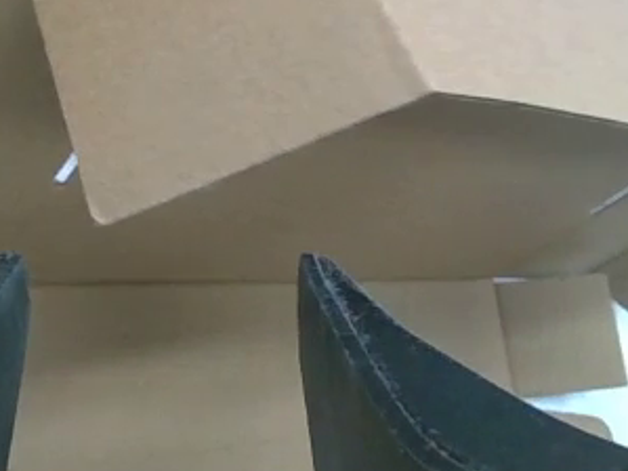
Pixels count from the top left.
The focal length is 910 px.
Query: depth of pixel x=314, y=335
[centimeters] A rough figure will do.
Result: I'd say 13 cm.
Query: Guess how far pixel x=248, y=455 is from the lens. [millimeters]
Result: Looks like 340 mm.
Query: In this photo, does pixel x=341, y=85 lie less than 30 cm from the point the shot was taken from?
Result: yes
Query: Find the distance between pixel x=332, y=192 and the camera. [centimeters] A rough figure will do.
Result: It's roughly 31 cm from the lens.
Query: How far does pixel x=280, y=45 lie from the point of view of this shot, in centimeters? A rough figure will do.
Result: Roughly 16 cm.
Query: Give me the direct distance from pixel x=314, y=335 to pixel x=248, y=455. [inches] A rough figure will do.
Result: It's about 9 in.
